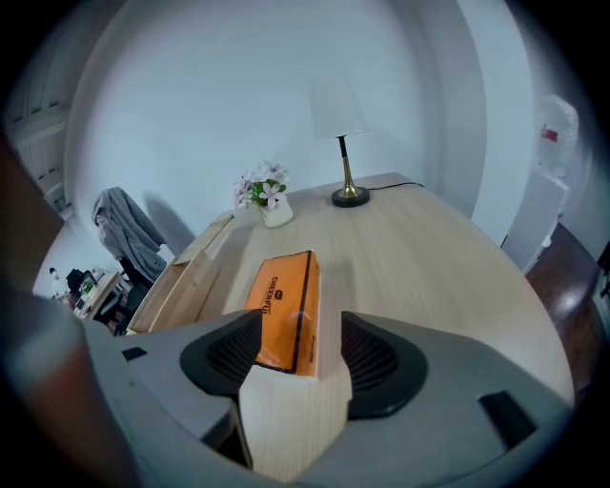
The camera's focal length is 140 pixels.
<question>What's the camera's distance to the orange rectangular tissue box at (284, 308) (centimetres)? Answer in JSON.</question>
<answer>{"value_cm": 15.0}</answer>
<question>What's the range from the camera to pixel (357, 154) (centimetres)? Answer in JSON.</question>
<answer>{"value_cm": 59.8}</answer>
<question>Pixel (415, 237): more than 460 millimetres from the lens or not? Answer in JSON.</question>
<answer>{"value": false}</answer>
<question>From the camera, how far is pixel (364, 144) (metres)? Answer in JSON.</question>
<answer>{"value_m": 0.566}</answer>
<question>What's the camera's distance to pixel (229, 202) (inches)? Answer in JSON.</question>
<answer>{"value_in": 30.7}</answer>
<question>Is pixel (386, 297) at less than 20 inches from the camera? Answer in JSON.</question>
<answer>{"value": true}</answer>
